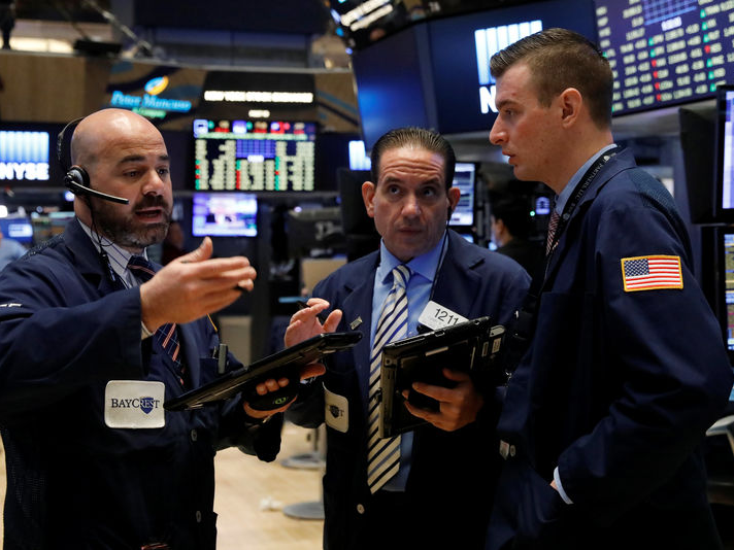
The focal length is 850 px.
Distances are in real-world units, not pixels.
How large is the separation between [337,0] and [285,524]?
10.7 feet

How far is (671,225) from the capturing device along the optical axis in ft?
5.47

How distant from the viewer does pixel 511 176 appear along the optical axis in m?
4.97

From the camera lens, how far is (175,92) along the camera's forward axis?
9.71 m

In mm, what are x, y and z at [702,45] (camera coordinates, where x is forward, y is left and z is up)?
(3597, -1410, 964)

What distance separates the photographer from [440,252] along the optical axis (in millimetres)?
2461

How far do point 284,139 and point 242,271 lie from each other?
7.73 meters

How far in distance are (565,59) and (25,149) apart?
826 centimetres

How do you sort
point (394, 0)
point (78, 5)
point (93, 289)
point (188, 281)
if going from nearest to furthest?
1. point (188, 281)
2. point (93, 289)
3. point (394, 0)
4. point (78, 5)

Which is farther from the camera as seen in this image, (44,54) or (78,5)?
(78,5)

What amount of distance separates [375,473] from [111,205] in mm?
953

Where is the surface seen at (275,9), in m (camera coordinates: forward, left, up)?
(15.76, 1.69, 4.93)

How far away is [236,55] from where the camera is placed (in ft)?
53.6

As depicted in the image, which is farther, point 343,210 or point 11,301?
point 343,210

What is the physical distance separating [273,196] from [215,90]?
1.40 metres

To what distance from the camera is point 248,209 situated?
383 inches

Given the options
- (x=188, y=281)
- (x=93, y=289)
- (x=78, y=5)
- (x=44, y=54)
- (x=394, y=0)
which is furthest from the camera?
(x=78, y=5)

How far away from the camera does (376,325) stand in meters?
2.37

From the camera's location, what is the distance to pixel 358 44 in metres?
4.89

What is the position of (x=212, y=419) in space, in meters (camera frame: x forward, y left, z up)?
(2.15, 0.39, -0.37)

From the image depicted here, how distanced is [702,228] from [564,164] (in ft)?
5.25

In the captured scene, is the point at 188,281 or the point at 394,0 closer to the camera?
the point at 188,281

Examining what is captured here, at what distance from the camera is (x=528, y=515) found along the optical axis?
1634 millimetres
